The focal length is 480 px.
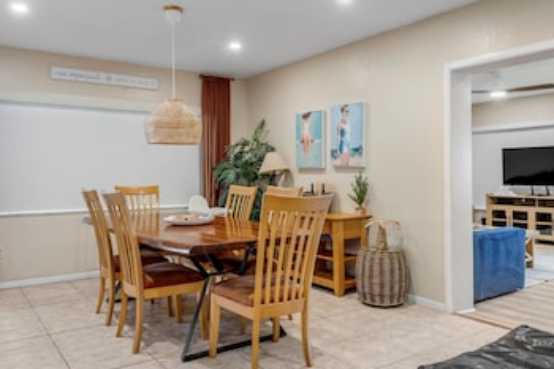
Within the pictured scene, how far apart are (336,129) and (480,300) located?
7.22 feet

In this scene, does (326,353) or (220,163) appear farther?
(220,163)

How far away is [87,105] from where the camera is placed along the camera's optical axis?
215 inches

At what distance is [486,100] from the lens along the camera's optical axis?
27.2 feet

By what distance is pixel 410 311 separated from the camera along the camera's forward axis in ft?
13.3

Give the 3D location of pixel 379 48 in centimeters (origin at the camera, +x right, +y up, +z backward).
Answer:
(100, 132, -459)

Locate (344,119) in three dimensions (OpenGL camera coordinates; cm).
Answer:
(71, 69, -502)

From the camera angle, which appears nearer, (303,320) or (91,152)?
(303,320)

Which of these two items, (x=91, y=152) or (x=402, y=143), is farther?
(x=91, y=152)

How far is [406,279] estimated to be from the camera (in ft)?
13.7

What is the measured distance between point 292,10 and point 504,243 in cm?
294

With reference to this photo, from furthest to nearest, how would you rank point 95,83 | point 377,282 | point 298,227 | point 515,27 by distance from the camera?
point 95,83
point 377,282
point 515,27
point 298,227

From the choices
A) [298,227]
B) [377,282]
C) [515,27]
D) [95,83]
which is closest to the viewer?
[298,227]

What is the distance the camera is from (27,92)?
5.12m

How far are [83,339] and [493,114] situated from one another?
301 inches

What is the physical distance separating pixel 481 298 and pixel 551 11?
2530mm

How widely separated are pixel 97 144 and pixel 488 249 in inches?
170

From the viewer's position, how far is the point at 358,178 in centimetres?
478

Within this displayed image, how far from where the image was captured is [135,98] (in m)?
5.76

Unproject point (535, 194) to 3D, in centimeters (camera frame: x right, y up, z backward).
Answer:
(431, -15, -782)

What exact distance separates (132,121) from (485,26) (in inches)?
158

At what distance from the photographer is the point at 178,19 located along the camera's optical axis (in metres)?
4.00

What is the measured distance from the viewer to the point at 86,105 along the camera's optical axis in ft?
17.9
